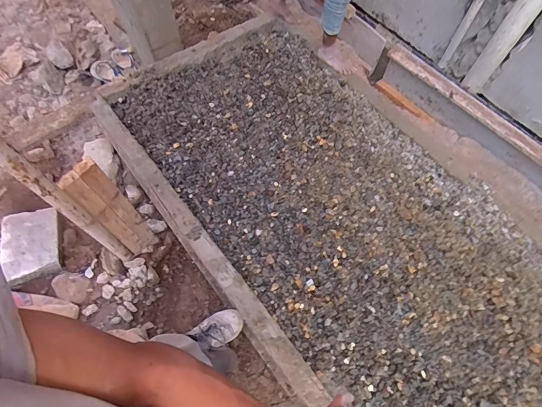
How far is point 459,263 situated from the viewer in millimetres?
1242

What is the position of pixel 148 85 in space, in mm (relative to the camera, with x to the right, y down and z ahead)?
(-568, -546, 1577)

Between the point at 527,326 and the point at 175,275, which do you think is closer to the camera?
the point at 527,326

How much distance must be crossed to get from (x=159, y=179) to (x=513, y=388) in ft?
4.60

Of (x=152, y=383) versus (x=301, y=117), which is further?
(x=301, y=117)

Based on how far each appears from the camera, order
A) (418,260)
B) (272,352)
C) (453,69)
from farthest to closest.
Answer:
1. (453,69)
2. (418,260)
3. (272,352)

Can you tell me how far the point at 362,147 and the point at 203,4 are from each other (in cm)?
125.3

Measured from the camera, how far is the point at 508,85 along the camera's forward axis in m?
1.67

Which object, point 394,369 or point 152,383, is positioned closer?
point 152,383

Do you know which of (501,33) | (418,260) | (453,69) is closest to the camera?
(418,260)

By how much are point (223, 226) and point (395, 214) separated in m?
0.68

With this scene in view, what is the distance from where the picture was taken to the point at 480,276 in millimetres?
1217

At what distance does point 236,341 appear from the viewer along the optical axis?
124.9cm

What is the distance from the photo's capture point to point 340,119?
4.916ft

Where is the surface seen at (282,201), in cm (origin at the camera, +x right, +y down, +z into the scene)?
(4.6, -0.7, 138.4)

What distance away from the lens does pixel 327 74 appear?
1672 mm

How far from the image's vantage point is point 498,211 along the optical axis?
52.92 inches

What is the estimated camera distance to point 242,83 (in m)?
1.63

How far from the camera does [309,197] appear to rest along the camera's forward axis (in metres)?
1.38

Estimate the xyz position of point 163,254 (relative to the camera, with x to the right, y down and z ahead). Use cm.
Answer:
(-44.3, 20.8, 140.1)

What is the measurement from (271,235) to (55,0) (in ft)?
6.64

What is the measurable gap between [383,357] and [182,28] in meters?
1.83

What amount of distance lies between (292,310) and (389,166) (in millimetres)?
705
